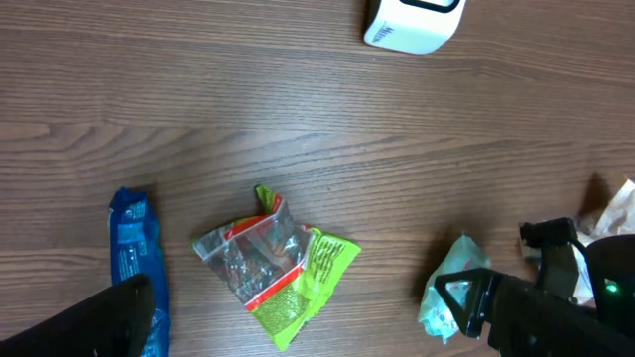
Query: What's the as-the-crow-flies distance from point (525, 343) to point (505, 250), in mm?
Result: 424 millimeters.
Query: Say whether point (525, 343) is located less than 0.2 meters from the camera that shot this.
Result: Yes.
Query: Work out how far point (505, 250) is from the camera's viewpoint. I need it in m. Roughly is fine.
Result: 0.44 meters.
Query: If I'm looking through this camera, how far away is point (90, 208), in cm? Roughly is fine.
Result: 32 centimeters.
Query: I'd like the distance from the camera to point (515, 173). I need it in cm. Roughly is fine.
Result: 44 centimeters.
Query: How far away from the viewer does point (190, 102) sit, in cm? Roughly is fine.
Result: 34 centimeters.
